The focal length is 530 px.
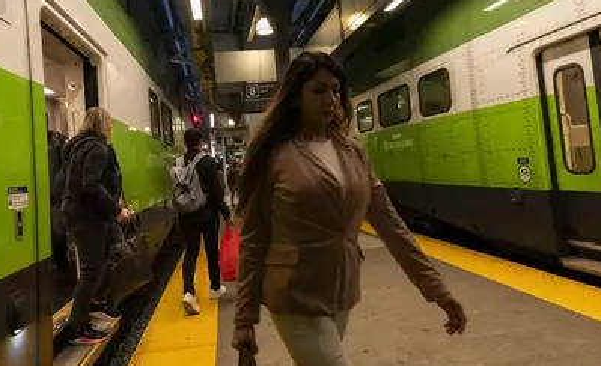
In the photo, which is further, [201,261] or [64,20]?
[201,261]

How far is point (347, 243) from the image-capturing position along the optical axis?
6.02 ft

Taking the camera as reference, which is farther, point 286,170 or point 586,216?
point 586,216

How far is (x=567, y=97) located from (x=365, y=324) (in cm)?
283

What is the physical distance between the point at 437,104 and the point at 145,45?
390cm

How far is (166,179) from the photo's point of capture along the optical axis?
24.9ft

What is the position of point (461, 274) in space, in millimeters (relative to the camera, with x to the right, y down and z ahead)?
(1636, 931, 5772)

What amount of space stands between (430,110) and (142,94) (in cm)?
380

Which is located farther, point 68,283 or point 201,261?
point 201,261

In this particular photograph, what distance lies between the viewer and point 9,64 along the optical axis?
2356 mm

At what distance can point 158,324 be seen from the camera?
4.59m

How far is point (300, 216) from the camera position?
5.74 ft

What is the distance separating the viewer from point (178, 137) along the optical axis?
1122 centimetres

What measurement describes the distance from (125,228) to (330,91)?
2.86 metres

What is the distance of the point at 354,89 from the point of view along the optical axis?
10.6 m

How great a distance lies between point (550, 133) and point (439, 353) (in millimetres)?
2658

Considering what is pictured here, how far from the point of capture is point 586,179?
4970mm

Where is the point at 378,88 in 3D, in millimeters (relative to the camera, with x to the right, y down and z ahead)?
(1326, -1641, 9271)

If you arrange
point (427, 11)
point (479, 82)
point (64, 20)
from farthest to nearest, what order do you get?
point (427, 11) > point (479, 82) > point (64, 20)

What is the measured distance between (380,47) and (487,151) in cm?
357

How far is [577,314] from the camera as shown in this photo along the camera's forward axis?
4.33m

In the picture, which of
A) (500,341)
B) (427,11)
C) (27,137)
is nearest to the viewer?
(27,137)

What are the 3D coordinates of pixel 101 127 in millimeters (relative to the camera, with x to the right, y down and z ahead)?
(-1381, -386, 3580)
